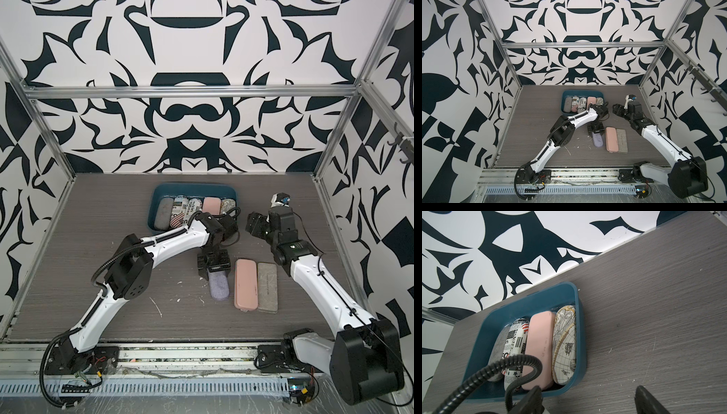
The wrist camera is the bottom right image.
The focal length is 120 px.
- Along the approach axis only, how far from the fingertips to the flag-print case at (516, 340), in cm? Just the number.
= 18.6
- For alignment with the map-print case at (564, 344), would you move the gripper left or right?
= left
- What's the remaining forward stroke to the pink case at (538, 347), in cm? Just the number.
= 15.6
- Lateral offset, tool tip to the flag-print case at (516, 340), in cm? Just the number. Count left as positive.
= +18.3
- How far is the fingertip position from the teal storage box at (478, 340), in cm? Just the number.
= 43.9
- How far should the hand move laterally to line up with the pink case at (538, 347), in cm? Just the number. Use signs: + is left.
= +11.6
